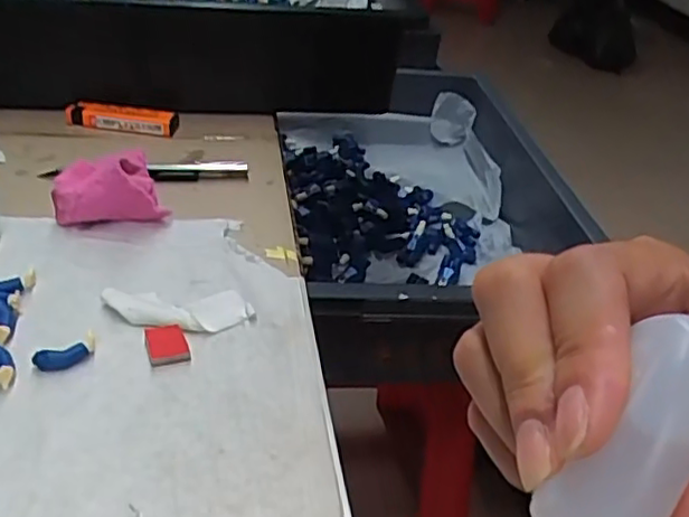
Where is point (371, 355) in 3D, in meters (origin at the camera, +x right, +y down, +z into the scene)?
(0.025, 0.088, 0.639)

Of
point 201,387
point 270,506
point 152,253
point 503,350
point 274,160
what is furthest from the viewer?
point 274,160

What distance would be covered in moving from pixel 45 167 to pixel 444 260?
47.7cm

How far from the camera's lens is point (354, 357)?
25.20 inches

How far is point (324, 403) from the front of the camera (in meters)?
0.321

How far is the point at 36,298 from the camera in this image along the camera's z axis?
14.22 inches

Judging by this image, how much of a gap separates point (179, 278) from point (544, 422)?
0.274 meters

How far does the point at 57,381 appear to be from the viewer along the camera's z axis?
319 millimetres

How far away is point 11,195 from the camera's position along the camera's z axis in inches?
18.58

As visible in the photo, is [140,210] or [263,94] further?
[263,94]

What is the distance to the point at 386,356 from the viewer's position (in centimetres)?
63.9

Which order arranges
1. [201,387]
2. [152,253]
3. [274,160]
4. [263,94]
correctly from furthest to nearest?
[263,94]
[274,160]
[152,253]
[201,387]

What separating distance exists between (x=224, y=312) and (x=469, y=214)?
0.614 metres

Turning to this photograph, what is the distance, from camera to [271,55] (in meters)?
0.630

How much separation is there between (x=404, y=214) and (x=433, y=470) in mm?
318

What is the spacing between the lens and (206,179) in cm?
47.7

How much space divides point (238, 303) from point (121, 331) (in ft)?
0.194

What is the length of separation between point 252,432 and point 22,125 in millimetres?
348

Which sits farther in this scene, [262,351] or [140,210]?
[140,210]

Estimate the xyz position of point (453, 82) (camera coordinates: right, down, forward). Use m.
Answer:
(0.166, -0.268, 1.072)

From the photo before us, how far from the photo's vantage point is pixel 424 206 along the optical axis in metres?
0.922

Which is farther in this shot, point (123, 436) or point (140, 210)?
point (140, 210)

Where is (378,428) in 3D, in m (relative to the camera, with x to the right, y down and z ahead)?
(0.060, 0.297, 1.237)
